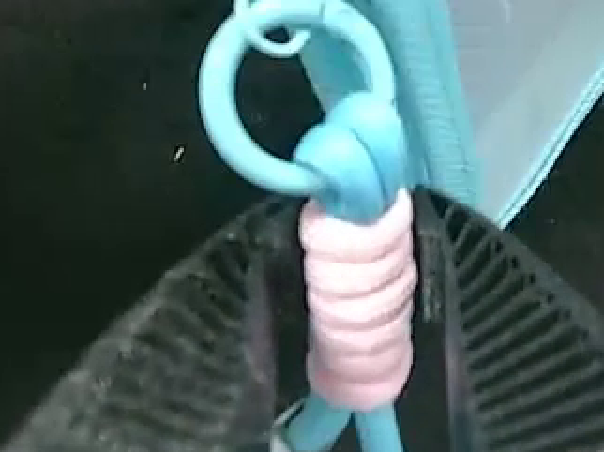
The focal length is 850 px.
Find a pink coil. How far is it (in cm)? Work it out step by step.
Location: (362, 276)
Edges: (308, 305), (411, 299)
Apparent size = √((411 - 308)² + (305 - 299)²) = 103 px
Physical size ≈ 1.5 cm
Distance from the camera = focal length · physical size / apparent size = 850 · 1.5 / 103 = 12.4 cm
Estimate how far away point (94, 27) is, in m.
0.21
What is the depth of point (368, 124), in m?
0.11
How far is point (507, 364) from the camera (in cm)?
9.4
